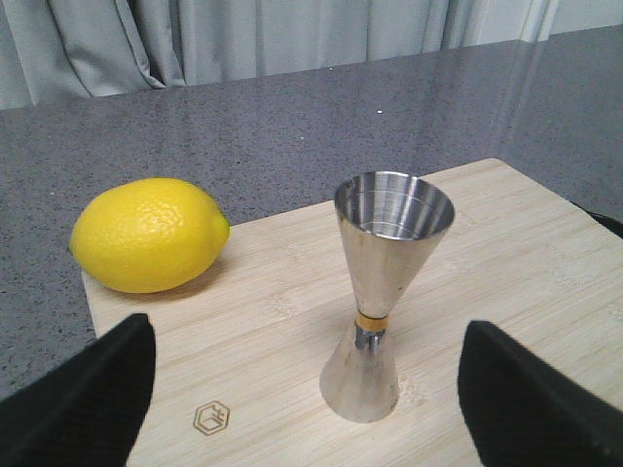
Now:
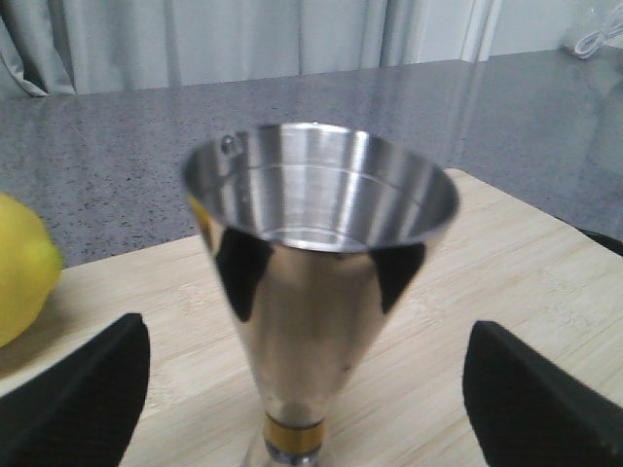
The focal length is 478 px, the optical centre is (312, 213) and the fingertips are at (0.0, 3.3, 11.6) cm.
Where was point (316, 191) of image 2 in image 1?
[390, 204]
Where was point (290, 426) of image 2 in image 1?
[370, 317]
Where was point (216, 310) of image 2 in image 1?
[313, 262]
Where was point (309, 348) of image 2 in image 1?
[384, 276]
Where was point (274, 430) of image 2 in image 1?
[362, 319]
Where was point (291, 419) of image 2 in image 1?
[371, 313]
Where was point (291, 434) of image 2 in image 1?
[370, 321]
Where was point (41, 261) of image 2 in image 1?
[221, 228]
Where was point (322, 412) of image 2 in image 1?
[387, 310]
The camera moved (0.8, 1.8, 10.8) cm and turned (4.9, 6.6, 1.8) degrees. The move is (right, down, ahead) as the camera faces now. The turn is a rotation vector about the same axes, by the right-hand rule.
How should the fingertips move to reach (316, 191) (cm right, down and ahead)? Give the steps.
In image 1: (390, 204)
Lens distortion: small
With the camera's turn undone = (390, 204) rotated by (-4.9, -6.6, -1.8) degrees = (335, 243)
Disparity in y = 243 - 191 = 52 px
Pixels from centre = 243 - 213 = 30 px
Depth = (focal length * move down - pixels from centre * move ahead) / disparity = (478 * 1.8 - 30 * 10.8) / 52 = (860.4 - 324) / 52 = 536.4 / 52 = 10.3 cm
Right of the camera = (x - centre x) * depth / focal length = (316 - 312) * 10.3 / 478 = 0.1 cm
Down from the camera = (y - centre y) * depth / focal length = (191 - 213) * 10.3 / 478 = -0.5 cm
Offset = (right, down, depth) - fingertips = (0.1, -0.5, 10.3) - (0.0, 3.3, 11.6) = (0.1, -3.8, -1.3) cm
Between the fingers? no
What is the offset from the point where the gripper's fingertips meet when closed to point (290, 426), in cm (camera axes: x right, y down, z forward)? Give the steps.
In image 1: (370, 317)
Lens distortion: small
With the camera's turn undone = (370, 317) rotated by (-4.9, -6.6, -1.8) degrees = (319, 359)
Disparity in y = 359 - 426 = -67 px
Pixels from centre = 359 - 213 = 146 px
Depth = (focal length * move down - pixels from centre * move ahead) / disparity = (478 * 1.8 - 146 * 10.8) / (-67) = (860.4 - 1576.8) / (-67) = -716.4 / (-67) = 10.7 cm
Right of the camera = (x - centre x) * depth / focal length = (290 - 312) * 10.7 / 478 = -0.5 cm
Down from the camera = (y - centre y) * depth / focal length = (426 - 213) * 10.7 / 478 = 4.8 cm
Offset = (right, down, depth) - fingertips = (-0.5, 4.8, 10.7) - (0.0, 3.3, 11.6) = (-0.5, 1.5, -0.9) cm
Between the fingers? maybe
